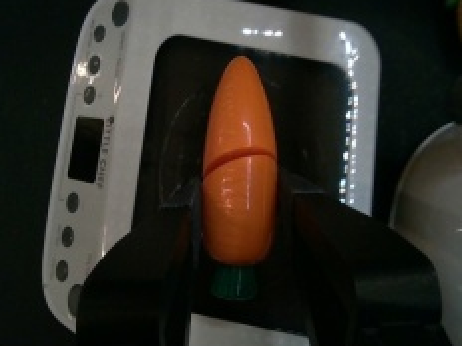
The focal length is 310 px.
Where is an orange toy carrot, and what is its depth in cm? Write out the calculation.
Position in the image: (239, 158)
Edges: (204, 176), (275, 176)
Size in pixels = 275 - 204 = 71 px
True size: about 3.1 cm
Depth = focal length * true size / size in pixels = 310 * 3.1 / 71 = 13.5 cm
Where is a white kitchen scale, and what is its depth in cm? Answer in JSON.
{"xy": [150, 62], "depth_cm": 18.6}
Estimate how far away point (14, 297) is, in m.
0.192
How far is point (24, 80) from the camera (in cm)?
21.4
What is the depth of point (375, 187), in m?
0.196
